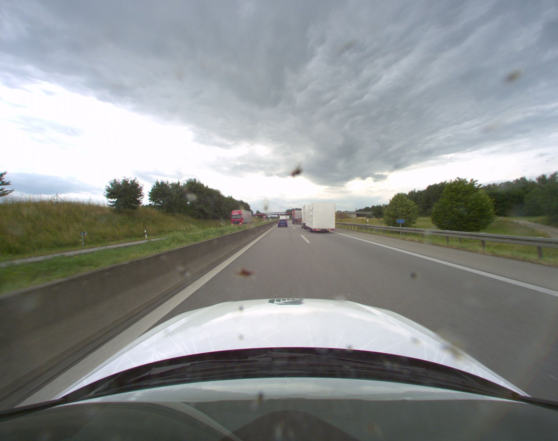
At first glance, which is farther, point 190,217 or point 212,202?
point 212,202

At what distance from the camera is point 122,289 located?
3.56 metres

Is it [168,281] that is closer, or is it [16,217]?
[168,281]

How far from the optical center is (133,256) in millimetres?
4381

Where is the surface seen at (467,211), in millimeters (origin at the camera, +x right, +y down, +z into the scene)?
(18893, -846, 20924)

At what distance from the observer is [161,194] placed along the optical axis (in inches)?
1659

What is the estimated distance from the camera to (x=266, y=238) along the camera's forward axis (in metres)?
16.1

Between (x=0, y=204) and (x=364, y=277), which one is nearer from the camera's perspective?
(x=364, y=277)

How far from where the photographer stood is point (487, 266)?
616cm

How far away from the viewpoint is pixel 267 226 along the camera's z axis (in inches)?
1237

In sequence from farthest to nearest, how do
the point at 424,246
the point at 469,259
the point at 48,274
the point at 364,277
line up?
the point at 424,246 > the point at 469,259 > the point at 364,277 > the point at 48,274

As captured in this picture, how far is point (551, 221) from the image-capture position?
1463 inches

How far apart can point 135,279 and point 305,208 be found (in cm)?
2478

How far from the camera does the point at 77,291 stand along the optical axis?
9.36 ft

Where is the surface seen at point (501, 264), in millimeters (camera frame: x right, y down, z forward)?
(6654, 1309, 6260)

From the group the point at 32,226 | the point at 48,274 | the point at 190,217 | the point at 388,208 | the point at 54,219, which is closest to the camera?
the point at 48,274

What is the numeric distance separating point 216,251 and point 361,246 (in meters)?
7.12

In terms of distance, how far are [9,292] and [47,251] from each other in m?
17.8

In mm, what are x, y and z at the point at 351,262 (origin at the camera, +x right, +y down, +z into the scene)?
(2431, 1375, 7093)

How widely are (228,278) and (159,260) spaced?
1.70 metres

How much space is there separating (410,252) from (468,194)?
67.4ft

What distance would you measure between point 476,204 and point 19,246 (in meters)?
39.9

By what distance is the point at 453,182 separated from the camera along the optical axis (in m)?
23.4
